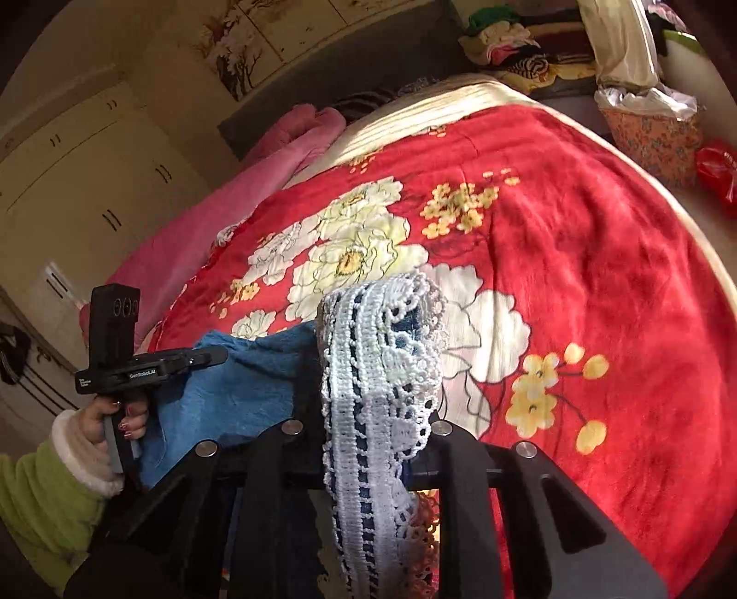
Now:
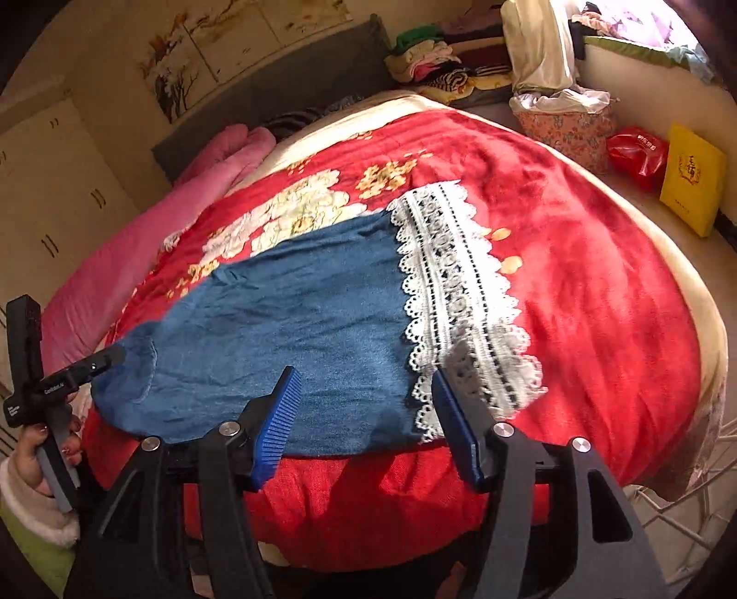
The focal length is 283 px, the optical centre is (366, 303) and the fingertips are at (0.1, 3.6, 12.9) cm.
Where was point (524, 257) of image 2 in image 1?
[615, 425]
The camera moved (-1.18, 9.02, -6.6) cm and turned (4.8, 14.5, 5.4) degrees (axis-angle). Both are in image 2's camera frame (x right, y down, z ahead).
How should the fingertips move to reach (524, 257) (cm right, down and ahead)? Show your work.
Same point in image 1: (615, 425)
Lens distortion: too large to triangulate
Depth ≈ 17.8 cm
Right of the camera ≈ 11.3 cm
Down from the camera ≈ -3.2 cm
Offset = (right, down, depth) - fingertips = (11.3, -3.2, 17.8) - (0.1, 3.6, 12.9) = (11.2, -6.8, 4.9) cm
Between the fingers? no
